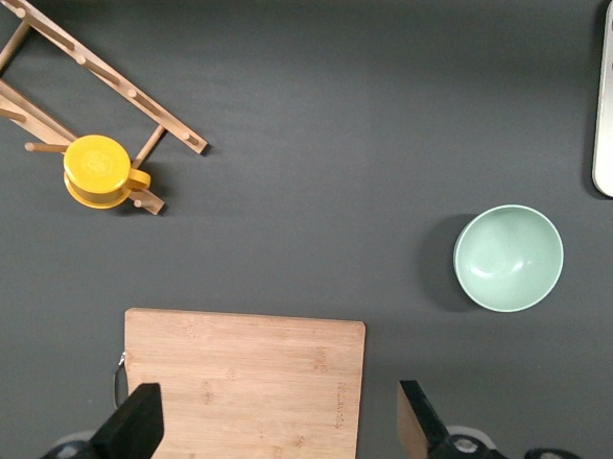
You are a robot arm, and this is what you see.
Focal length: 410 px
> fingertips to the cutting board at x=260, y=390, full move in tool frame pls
5.6 centimetres to the left, 16.3 centimetres down, 38.9 centimetres forward
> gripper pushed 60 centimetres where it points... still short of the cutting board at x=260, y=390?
no
